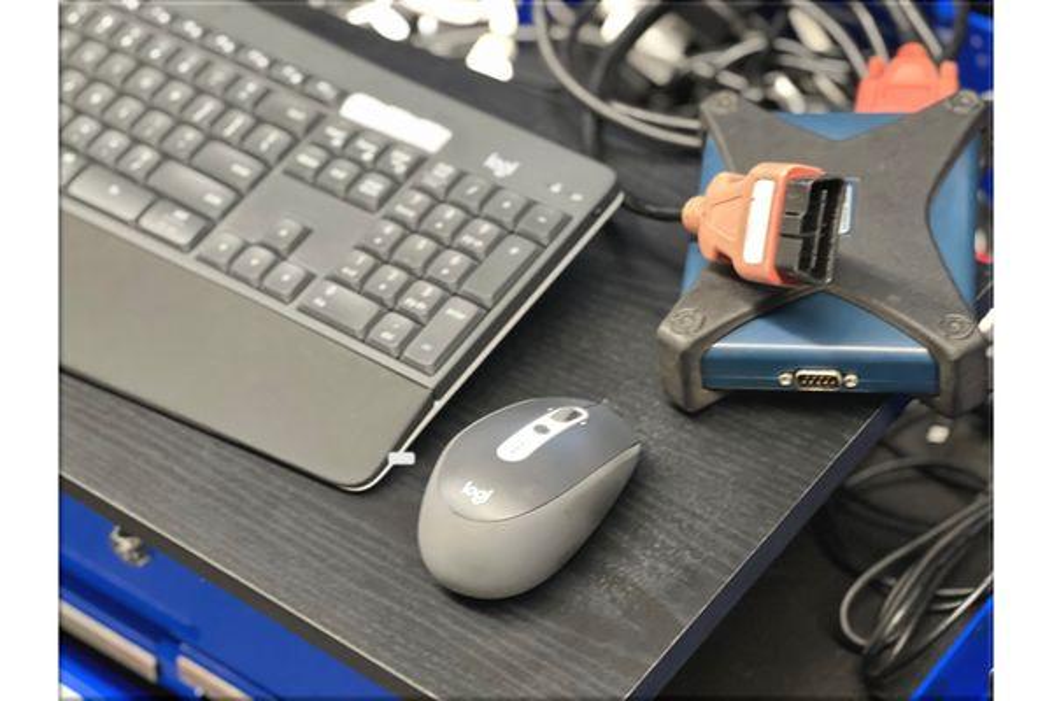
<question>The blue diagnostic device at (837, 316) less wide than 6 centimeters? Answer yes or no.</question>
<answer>no</answer>
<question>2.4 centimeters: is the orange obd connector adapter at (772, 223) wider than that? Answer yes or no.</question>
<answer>yes</answer>
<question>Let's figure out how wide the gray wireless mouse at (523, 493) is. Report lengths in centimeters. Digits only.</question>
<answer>6.8</answer>
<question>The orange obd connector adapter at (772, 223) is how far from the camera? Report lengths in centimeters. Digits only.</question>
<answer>95.9</answer>
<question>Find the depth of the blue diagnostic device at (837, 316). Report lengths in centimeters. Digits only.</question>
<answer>98.5</answer>
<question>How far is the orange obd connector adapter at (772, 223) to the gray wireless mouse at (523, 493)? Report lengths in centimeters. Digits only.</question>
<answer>15.7</answer>
